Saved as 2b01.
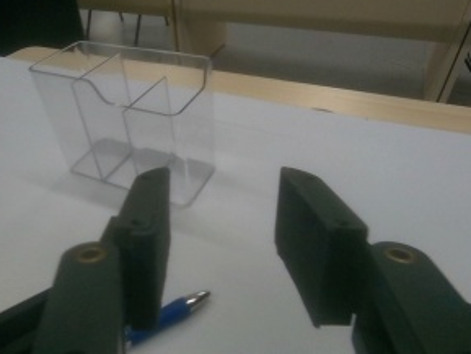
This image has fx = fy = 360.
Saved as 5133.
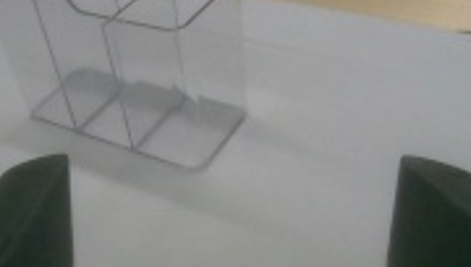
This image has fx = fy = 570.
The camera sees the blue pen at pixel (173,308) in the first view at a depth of 20.6 centimeters.
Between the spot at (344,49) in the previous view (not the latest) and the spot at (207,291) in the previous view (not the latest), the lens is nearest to the spot at (207,291) in the previous view (not the latest).
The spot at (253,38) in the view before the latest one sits 245.4 centimeters from the camera.
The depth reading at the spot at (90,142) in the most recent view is 32.4 centimeters.
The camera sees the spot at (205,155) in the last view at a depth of 29.8 centimeters.
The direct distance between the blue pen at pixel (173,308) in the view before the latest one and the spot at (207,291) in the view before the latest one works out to 2.4 centimeters.
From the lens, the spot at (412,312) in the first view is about 5.7 centimeters away.
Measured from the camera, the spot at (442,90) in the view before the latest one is 156.3 centimeters away.
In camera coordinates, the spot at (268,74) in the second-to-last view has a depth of 204.6 centimeters.
